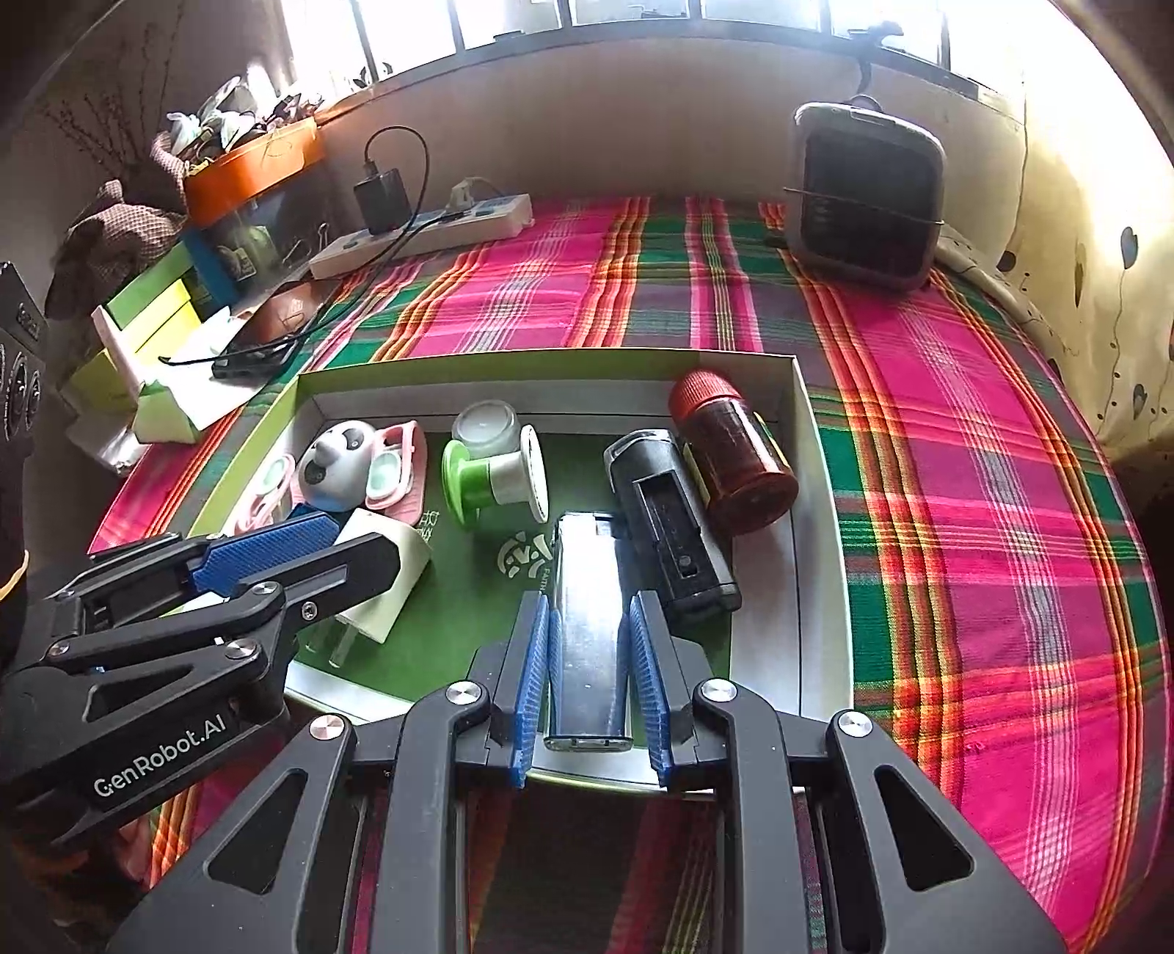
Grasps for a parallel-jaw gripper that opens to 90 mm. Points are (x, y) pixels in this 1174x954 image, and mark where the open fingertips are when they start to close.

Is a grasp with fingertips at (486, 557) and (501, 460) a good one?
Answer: Yes

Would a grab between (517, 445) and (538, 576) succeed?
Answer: Yes

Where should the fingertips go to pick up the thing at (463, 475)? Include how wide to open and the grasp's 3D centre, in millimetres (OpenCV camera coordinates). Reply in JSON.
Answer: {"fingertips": [[440, 510], [579, 494]], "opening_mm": 53, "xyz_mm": [-28, 4, 162]}

